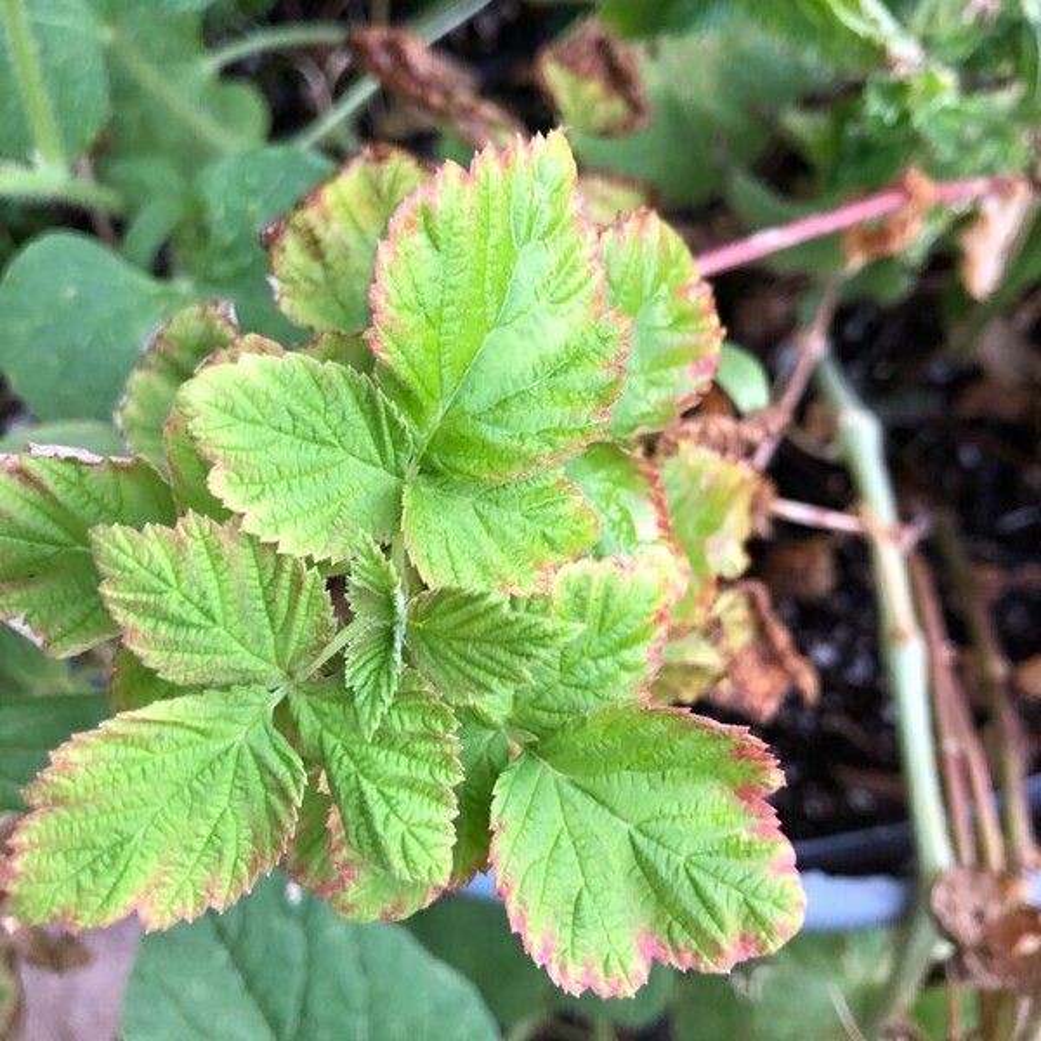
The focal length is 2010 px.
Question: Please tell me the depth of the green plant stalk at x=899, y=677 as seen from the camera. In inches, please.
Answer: 16.9

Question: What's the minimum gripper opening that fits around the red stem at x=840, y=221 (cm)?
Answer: 0.4

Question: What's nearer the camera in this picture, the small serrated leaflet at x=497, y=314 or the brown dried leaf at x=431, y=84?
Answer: small serrated leaflet

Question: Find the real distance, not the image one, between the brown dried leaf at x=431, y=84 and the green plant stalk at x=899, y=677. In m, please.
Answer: 0.159

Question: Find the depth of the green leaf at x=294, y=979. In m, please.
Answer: 0.363

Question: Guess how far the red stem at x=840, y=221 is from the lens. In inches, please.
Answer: 14.8

